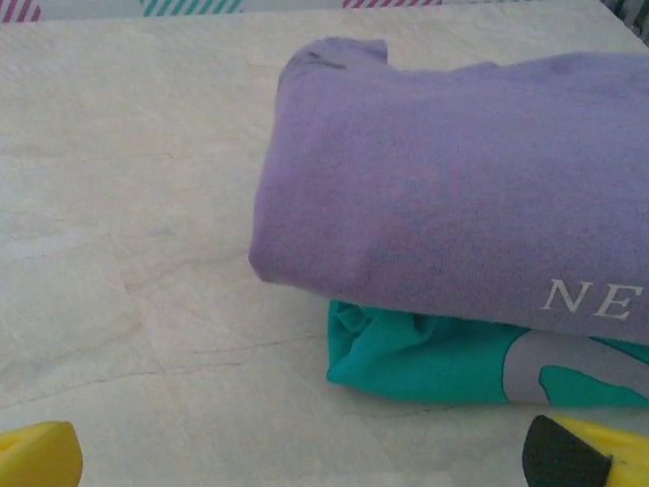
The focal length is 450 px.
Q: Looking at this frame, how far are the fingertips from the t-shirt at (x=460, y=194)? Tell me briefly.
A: Close to 2.8in.
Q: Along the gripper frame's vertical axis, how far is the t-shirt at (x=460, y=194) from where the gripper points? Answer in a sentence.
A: The gripper should go 1.6in up.
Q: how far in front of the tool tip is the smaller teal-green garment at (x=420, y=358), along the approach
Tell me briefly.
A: Looks like 1.8in.
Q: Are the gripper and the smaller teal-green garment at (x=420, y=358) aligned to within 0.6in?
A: no
